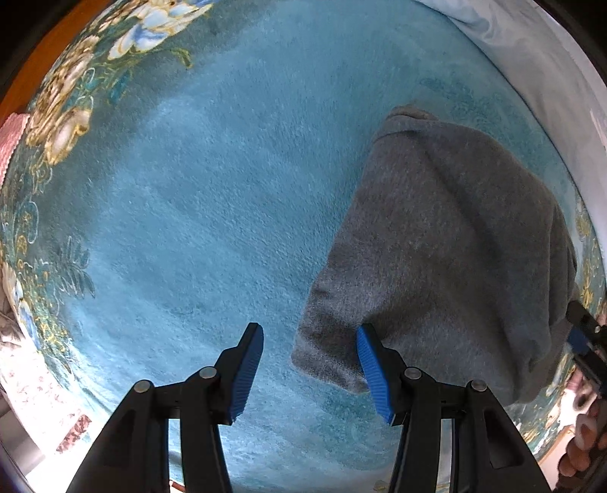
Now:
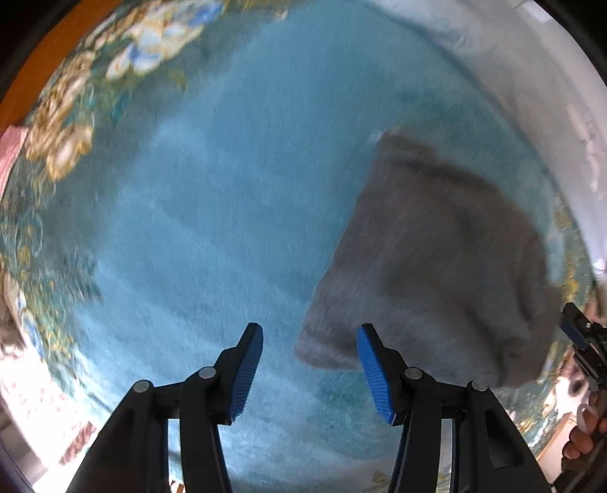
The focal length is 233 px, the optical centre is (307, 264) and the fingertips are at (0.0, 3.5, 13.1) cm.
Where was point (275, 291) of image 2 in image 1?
[281, 292]
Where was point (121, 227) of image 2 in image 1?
[114, 215]
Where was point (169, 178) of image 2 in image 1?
[167, 162]
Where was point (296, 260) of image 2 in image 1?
[304, 257]
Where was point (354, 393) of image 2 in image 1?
[364, 405]
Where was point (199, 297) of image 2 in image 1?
[196, 295]
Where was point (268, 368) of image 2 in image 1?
[270, 376]
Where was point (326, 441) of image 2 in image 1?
[329, 452]
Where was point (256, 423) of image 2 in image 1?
[255, 431]
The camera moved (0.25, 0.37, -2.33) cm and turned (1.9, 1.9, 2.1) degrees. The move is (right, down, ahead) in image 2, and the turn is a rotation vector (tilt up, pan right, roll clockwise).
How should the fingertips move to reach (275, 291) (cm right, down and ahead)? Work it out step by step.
In image 1: (281, 292)
Lens distortion: small
With the camera's turn undone = (281, 292) rotated by (-1.9, -1.9, -2.1) degrees = (274, 301)
Parallax in y = 301 - 291 = 10 px
Pixels from centre = 301 - 264 = 37 px
Depth = (focal length * move down - pixels from centre * move ahead) / parallax = (233 * 0.37 - 37 * (-2.33)) / 10 = (86.21 - (-86.21)) / 10 = 172.42 / 10 = 17.2 cm
Right of the camera = (x - centre x) * depth / focal length = (275 - 307) * 17.2 / 233 = -2.4 cm
Down from the camera = (y - centre y) * depth / focal length = (291 - 264) * 17.2 / 233 = 2.0 cm
Offset = (right, down, depth) - fingertips = (-2.4, 2.0, 17.2) - (0.0, 3.5, 13.1) = (-2.4, -1.5, 4.1) cm
Between the fingers? no
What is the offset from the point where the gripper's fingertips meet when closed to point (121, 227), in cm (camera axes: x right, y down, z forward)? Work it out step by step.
In image 1: (114, 215)
Lens distortion: too large to triangulate
Estimated depth ~ 17.1 cm
Right of the camera ~ -18.1 cm
Down from the camera ~ -3.6 cm
Offset = (right, down, depth) - fingertips = (-18.1, -3.6, 17.1) - (0.0, 3.5, 13.1) = (-18.1, -7.1, 4.0) cm
Between the fingers? no
